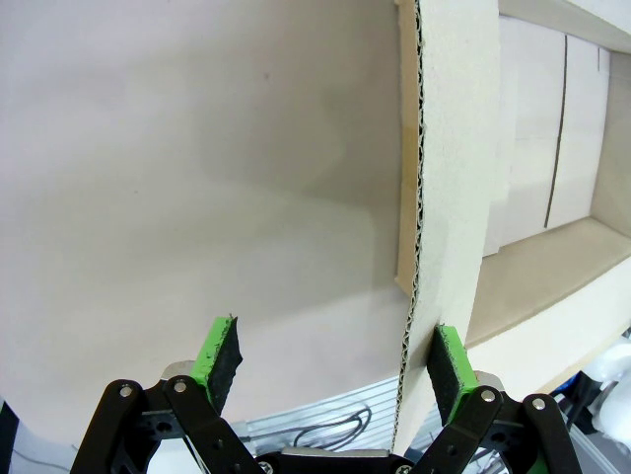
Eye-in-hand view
Find the distance between the spot at 322,295 and the camera. Give it in metres. Number only.
0.316
So how far away from us is the spot at 290,21 in this picture? Give it in metres. Number only.
0.208
What depth would a depth sensor at the camera report for the spot at 287,149? Give it in metres. Number only.
0.248
What depth would a depth sensor at the camera report for the spot at 230,169? Give it in metres. Number only.
0.241
Is it the case that the spot at 386,152 is closer to the camera than the spot at 346,62?
no
